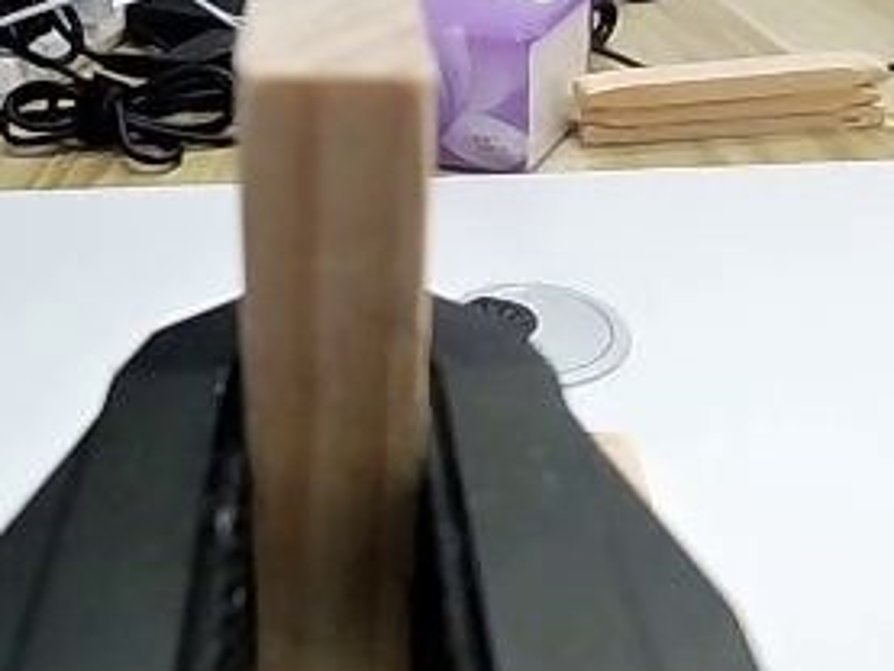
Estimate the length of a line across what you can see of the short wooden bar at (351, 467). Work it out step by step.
Real span ≈ 1.2 cm
Endpoints: (250, 467), (421, 467)
Span in the image = 421 - 250 = 171 px
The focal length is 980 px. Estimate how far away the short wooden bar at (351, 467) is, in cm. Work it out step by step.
Distance from the camera = focal length × real span / span in the image = 980 × 1.2 / 171 = 6.9 cm
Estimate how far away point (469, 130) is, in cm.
37.7
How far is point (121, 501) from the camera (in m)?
0.07
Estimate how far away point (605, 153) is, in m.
0.39
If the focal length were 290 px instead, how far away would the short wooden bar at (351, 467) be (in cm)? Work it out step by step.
Distance from the camera = focal length × real span / span in the image = 290 × 1.2 / 171 = 2.0 cm
